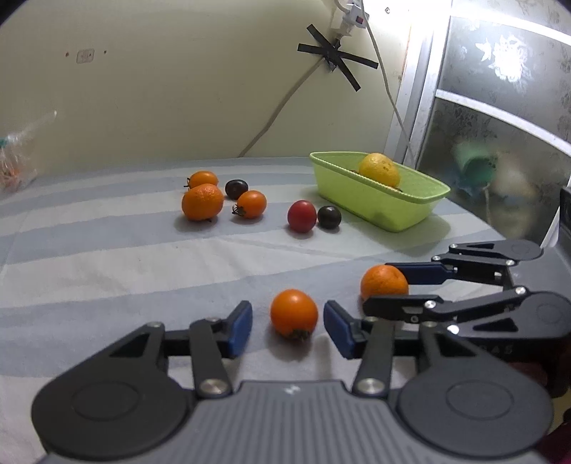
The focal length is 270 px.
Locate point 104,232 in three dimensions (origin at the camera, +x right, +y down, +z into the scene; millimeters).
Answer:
(-181, -12, 209)

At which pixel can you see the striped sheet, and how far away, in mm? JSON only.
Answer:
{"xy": [107, 257], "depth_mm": 183}

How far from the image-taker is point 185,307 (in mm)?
162

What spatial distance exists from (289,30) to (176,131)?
1.009ft

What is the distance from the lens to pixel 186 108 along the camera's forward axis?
16.37 inches

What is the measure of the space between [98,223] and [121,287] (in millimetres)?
109

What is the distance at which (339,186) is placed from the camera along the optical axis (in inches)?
12.53

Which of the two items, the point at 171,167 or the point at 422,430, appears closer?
the point at 422,430

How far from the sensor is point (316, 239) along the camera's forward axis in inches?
10.27

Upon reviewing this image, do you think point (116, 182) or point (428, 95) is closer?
point (116, 182)

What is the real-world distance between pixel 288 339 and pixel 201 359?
3.61 inches

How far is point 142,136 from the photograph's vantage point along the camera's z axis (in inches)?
15.79

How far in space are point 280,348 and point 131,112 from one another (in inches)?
18.17

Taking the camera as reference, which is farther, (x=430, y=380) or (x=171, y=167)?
(x=171, y=167)

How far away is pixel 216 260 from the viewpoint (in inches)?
8.20

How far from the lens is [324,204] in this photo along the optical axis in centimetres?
34.0

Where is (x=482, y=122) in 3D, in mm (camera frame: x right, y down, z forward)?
(471, -303, 482)

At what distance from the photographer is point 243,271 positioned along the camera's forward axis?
203mm

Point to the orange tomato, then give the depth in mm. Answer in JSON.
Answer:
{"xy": [293, 313], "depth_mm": 141}
